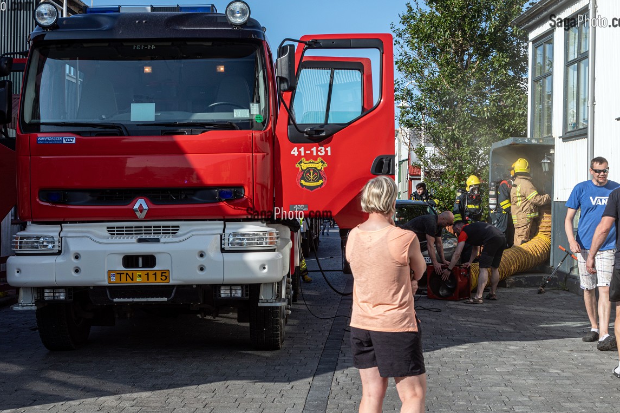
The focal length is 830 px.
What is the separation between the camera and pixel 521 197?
664 inches

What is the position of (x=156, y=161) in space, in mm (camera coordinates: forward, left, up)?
(7440, 1387, 407)

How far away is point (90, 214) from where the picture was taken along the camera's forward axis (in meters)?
7.51

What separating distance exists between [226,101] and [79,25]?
1.61 m

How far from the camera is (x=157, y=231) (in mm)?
7542

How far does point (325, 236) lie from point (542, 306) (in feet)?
62.5

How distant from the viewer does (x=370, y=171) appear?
8.01m

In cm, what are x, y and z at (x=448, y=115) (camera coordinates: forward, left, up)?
(2488, -415, 272)

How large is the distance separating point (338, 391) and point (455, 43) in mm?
19929

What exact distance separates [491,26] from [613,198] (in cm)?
1834

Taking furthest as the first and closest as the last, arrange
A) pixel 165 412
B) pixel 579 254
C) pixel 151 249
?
pixel 579 254 → pixel 151 249 → pixel 165 412

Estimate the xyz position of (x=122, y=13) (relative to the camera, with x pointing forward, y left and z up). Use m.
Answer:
(8.01, 1.83, 1.88)

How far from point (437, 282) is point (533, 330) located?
3.18 metres

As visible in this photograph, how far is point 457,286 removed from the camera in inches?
506

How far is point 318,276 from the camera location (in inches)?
679

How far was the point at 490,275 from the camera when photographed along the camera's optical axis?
13146 millimetres

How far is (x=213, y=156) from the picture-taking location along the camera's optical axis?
24.5 ft

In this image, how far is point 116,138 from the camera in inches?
294

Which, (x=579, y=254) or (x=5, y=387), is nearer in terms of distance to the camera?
(x=5, y=387)

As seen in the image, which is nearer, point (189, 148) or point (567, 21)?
point (189, 148)

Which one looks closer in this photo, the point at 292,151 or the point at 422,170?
the point at 292,151

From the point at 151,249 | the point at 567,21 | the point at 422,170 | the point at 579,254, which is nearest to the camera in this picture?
the point at 151,249

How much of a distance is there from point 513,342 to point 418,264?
4.93m
